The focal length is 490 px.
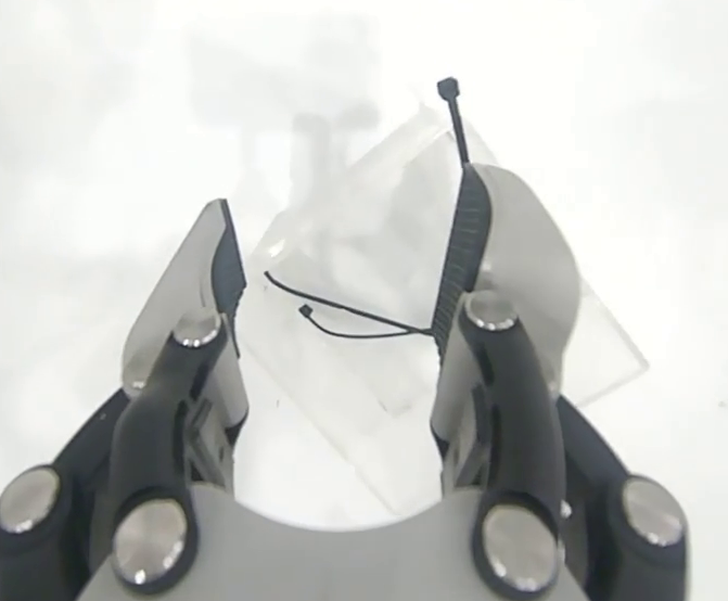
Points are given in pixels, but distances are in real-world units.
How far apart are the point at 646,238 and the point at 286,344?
0.138 m

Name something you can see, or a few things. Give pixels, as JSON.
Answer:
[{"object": "clear plastic sheet", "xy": [603, 337]}]

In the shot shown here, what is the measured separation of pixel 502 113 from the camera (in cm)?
15.9

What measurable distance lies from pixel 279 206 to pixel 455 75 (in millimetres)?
77

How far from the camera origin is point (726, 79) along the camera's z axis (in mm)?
153

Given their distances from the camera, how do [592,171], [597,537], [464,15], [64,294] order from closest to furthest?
[597,537]
[464,15]
[592,171]
[64,294]

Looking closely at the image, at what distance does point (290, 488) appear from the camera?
0.736ft

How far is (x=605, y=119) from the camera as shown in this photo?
0.159 m

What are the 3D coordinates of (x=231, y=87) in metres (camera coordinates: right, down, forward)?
(-0.047, -0.075, 0.156)

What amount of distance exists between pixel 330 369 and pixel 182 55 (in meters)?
0.130

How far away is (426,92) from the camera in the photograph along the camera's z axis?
156 millimetres

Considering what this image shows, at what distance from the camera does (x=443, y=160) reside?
166mm

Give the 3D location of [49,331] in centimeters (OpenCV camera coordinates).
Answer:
(-12.8, 1.1, 19.6)

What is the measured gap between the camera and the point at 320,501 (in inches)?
8.92

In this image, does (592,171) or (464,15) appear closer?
(464,15)

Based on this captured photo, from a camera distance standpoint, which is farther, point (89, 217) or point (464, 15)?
point (89, 217)

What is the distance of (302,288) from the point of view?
0.187 meters

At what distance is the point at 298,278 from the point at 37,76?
0.120 m
